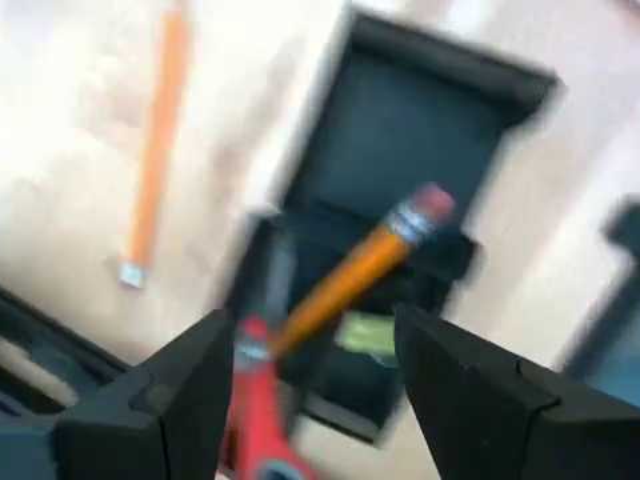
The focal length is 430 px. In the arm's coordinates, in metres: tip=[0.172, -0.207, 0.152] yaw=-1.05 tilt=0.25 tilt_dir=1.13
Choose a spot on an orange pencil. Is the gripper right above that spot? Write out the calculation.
Orange pencil: pixel (176, 32)
Spot straight below the gripper: (324, 243)
Gap right in the image ≈ -0.093 m
Gap up in the image ≈ 0.126 m
Image right, in the arm's axes = (cos(yaw), sin(yaw)) = (cos(-1.05), sin(-1.05)) = (0.498, -0.867)
Image up, in the arm's axes = (-sin(yaw), cos(yaw)) = (0.867, 0.498)
Move = gap right × image right + gap up × image up = -0.093 × (0.498, -0.867) + 0.126 × (0.867, 0.498) = (0.063, 0.143) m
New position = tip + move = (0.172, -0.207) + (0.063, 0.143) = (0.235, -0.064) m
Length of the move = √(0.063² + 0.143²) = 0.156 m
Lined up (within 0.02 m)? 0.156 ≥ 0.02, so no
